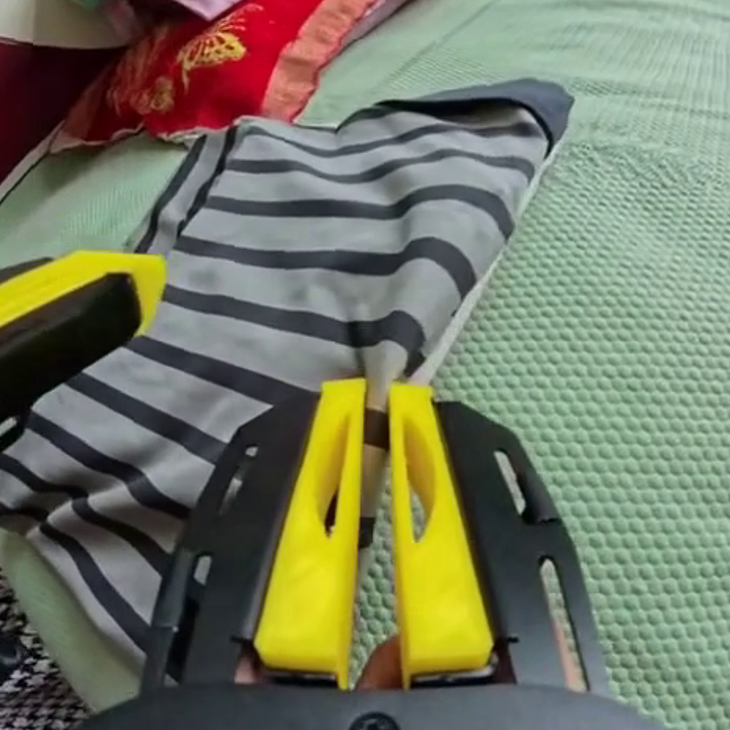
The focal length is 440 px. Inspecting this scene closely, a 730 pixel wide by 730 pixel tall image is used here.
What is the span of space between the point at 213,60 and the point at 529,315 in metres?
0.468

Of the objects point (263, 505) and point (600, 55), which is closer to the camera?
point (263, 505)

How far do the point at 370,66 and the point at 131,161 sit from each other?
1.050 ft

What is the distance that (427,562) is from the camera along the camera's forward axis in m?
0.071

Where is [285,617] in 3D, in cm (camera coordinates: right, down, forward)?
(-1.3, 4.0, 6.2)

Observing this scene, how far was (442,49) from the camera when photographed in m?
0.422

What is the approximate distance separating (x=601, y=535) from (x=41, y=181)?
2.637 feet

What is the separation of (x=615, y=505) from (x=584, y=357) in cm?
7.2

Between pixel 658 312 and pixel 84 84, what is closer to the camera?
pixel 658 312

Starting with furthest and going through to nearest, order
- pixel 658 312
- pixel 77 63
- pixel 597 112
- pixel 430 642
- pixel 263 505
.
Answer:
pixel 77 63, pixel 597 112, pixel 658 312, pixel 263 505, pixel 430 642

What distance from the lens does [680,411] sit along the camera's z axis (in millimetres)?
172

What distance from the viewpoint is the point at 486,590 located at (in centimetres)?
6.5

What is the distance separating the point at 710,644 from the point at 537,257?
0.215 m

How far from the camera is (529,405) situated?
0.196 meters

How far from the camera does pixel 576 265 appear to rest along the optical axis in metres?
0.222

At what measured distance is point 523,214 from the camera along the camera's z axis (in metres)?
0.251

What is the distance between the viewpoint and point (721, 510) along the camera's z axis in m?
0.149

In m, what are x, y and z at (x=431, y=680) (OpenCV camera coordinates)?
(0.010, 0.048, 0.056)

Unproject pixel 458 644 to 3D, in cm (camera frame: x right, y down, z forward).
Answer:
(1.4, 4.2, 5.8)

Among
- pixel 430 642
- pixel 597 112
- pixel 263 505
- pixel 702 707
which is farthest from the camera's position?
pixel 597 112

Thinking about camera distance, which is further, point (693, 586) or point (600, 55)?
point (600, 55)

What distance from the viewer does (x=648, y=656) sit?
0.135 meters

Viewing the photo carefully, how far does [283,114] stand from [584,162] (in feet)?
1.008
